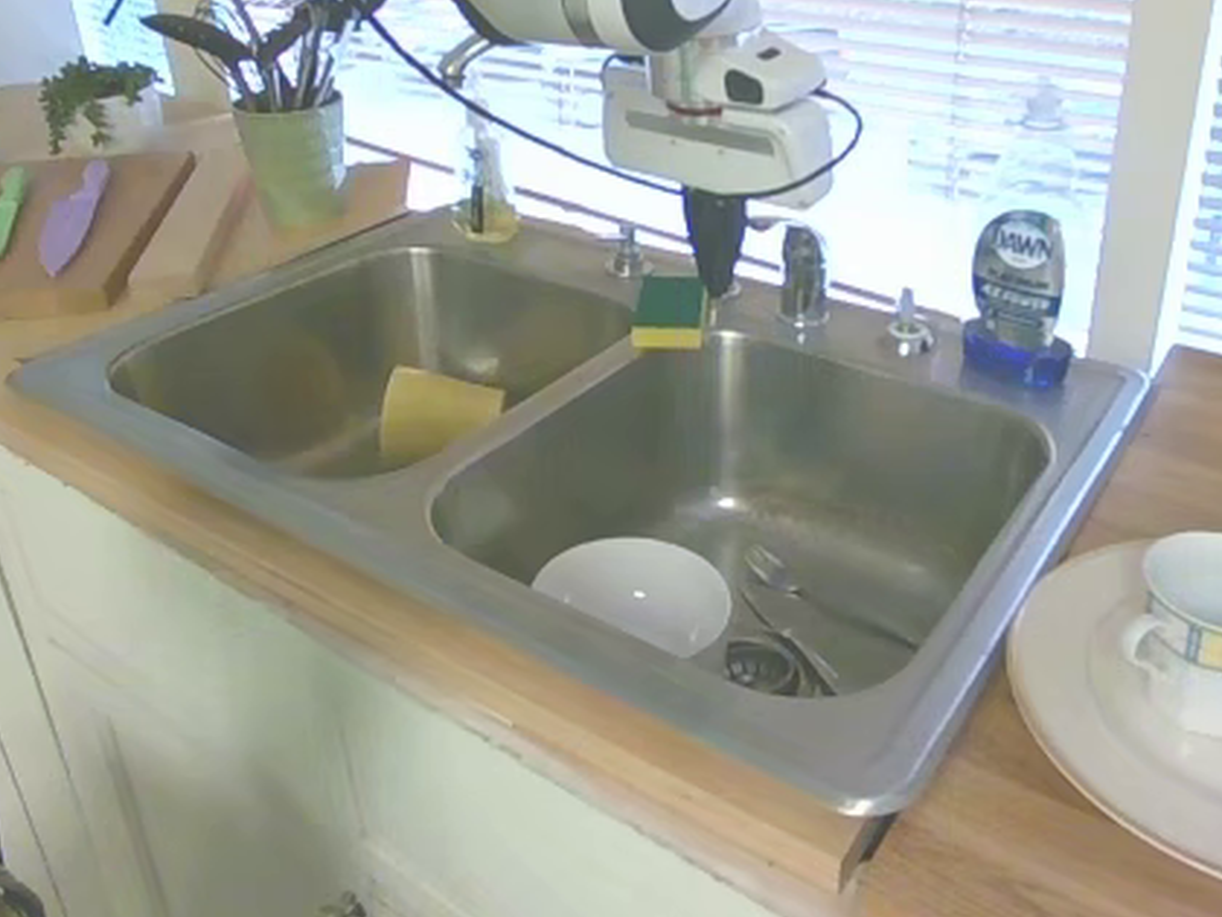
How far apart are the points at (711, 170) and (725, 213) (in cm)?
3.8
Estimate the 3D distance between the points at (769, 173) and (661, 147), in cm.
10.2
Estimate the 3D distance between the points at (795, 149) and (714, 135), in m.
0.078
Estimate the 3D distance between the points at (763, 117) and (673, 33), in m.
0.107
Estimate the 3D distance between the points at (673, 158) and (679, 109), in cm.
5.0
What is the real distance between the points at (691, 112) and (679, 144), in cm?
4.2
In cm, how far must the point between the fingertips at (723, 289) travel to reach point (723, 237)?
5.8
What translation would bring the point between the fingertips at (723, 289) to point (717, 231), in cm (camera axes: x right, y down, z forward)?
-0.6, -4.4, -4.0
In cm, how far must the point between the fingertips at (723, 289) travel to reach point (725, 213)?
7.8
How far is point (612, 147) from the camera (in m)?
0.915
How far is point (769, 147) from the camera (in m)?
0.812
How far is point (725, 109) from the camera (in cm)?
80.7
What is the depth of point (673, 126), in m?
0.865
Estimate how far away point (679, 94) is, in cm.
81.1
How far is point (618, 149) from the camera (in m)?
0.912
